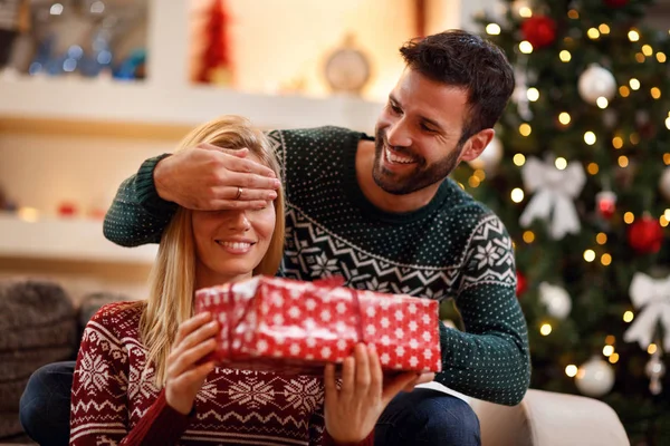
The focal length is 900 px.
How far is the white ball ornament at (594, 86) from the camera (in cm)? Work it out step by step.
Endpoints: (595, 63), (595, 104)
True size ≈ 14.6 cm
Apparent size = 104 - 63 = 41 px
Depth = focal length × true size / apparent size = 900 × 14.6 / 41 = 320.5 cm
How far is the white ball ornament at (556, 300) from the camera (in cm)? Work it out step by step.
Endpoints: (542, 282), (567, 316)
True size ≈ 14.7 cm
Apparent size = √((567 - 542)² + (316 - 282)²) = 42 px
Depth = focal length × true size / apparent size = 900 × 14.7 / 42 = 315.0 cm
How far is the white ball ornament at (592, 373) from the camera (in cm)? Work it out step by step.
Endpoints: (595, 355), (595, 396)
True size ≈ 14.5 cm
Apparent size = 396 - 355 = 41 px
Depth = focal length × true size / apparent size = 900 × 14.5 / 41 = 318.3 cm
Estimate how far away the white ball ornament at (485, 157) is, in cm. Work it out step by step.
Endpoints: (499, 139), (472, 168)
True size ≈ 14.5 cm
Apparent size = √((499 - 472)² + (168 - 139)²) = 40 px
Depth = focal length × true size / apparent size = 900 × 14.5 / 40 = 326.2 cm
